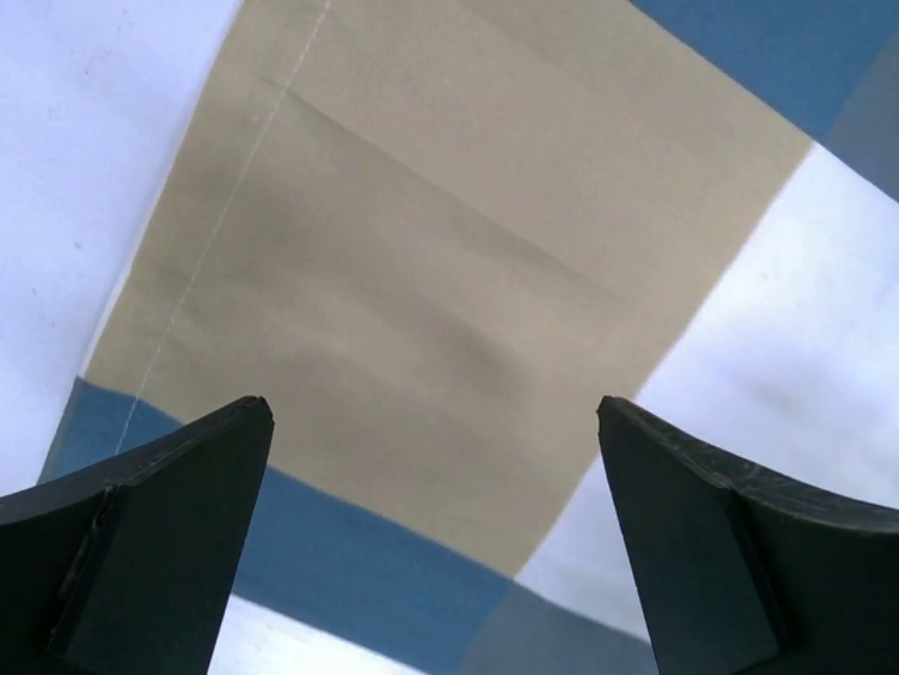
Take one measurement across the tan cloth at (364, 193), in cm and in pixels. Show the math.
Actual size ≈ 17.5 cm
Edge pixels: (197, 115), (675, 339)
Size in pixels = √((675 − 197)² + (339 − 115)²) = 528 px
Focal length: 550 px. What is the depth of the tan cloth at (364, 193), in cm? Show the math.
Depth = focal length × actual size ÷ size in pixels = 550 × 17.5 ÷ 528 = 18.2 cm
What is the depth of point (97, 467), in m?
0.095
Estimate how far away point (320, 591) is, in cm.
22.9
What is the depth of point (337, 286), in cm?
18.8
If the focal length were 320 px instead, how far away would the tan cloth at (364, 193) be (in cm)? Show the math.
Depth = focal length × actual size ÷ size in pixels = 320 × 17.5 ÷ 528 = 10.6 cm
